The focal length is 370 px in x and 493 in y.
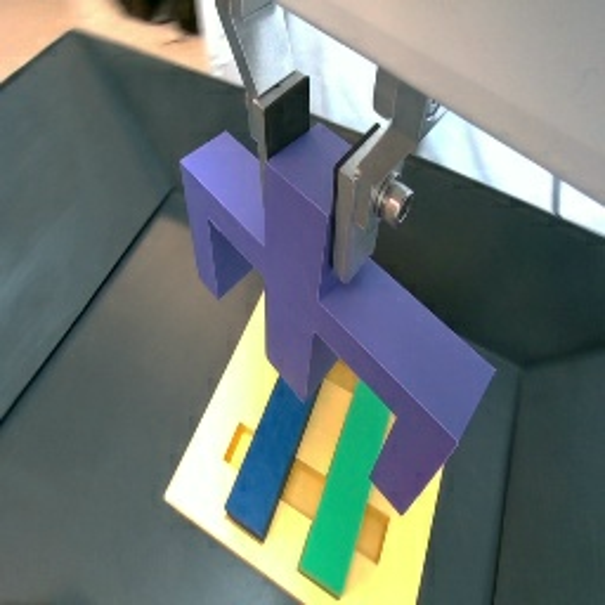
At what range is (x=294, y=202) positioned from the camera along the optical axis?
132 millimetres

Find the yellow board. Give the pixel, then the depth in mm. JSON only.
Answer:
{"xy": [225, 464], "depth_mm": 355}

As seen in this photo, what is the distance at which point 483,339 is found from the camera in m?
0.458

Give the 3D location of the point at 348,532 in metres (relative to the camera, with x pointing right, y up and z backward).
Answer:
(0.044, -0.143, -0.303)

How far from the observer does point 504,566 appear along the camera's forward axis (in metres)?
0.351

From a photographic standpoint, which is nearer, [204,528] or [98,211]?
[204,528]

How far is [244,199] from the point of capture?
175 mm

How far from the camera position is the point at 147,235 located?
547 millimetres

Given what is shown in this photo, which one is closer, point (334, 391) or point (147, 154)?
point (334, 391)

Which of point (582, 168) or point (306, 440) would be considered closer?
point (582, 168)

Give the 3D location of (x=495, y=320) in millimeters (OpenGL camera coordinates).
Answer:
(239, -16, -440)

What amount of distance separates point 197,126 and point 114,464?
33.8 cm

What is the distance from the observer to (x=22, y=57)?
2.458ft

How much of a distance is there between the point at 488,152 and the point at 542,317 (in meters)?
0.159

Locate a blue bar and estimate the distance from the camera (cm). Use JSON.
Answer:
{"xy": [275, 450], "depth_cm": 33.2}

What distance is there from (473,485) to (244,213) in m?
0.359

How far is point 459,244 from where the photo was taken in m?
0.421

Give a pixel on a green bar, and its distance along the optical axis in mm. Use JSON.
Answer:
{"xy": [350, 485], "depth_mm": 319}

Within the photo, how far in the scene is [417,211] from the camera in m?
0.427

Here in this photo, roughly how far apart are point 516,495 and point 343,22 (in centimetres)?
41.5
